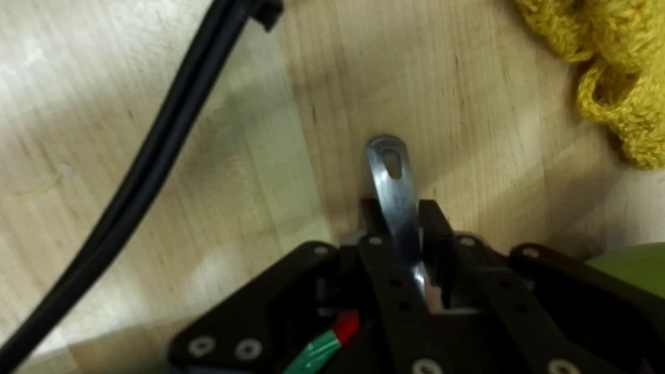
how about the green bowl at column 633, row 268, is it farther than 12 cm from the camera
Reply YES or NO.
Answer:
YES
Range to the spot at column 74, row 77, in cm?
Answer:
12.1 cm
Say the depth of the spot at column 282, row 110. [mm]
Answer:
149 mm
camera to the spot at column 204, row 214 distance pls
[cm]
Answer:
14.5 cm
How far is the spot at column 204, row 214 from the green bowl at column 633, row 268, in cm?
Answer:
19.2 cm
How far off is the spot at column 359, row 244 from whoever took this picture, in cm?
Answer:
12.5 cm
